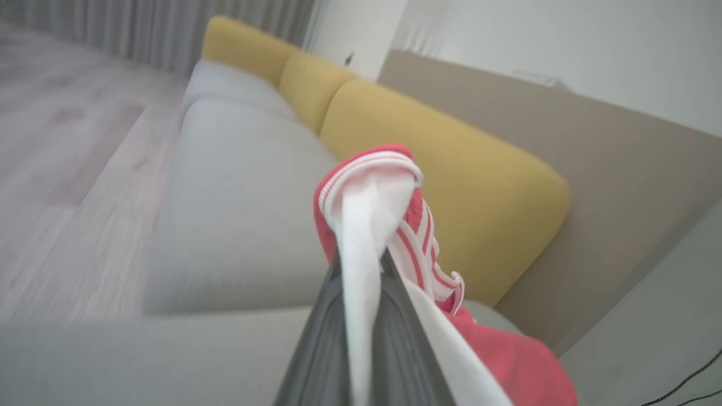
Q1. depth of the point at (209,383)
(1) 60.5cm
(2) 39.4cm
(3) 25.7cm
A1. 3

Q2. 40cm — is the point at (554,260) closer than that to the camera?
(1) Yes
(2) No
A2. 2

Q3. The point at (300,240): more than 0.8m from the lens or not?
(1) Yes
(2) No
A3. 2

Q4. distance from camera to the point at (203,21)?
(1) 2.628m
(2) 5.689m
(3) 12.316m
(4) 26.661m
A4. 1

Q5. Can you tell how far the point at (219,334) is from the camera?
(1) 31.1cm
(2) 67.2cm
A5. 1

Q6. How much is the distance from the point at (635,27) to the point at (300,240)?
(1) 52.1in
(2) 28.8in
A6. 1

